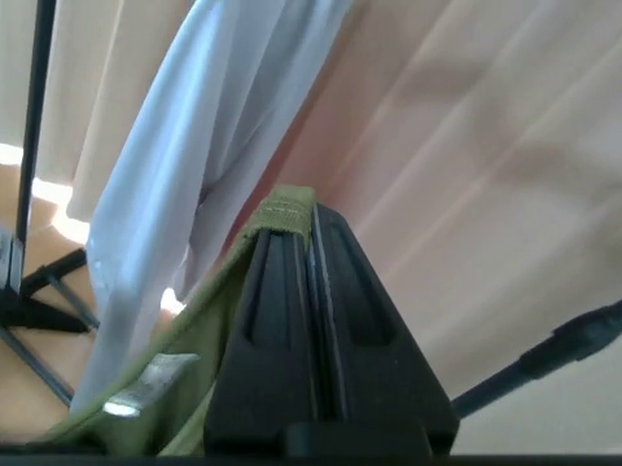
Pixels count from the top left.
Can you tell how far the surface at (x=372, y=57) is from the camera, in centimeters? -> 56.0 centimeters
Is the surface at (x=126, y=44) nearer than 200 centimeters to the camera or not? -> yep
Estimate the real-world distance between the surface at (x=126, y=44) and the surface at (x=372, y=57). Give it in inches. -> 16.0 inches
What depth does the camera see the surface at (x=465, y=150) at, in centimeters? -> 59.1 centimeters
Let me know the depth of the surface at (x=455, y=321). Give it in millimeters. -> 772 millimeters
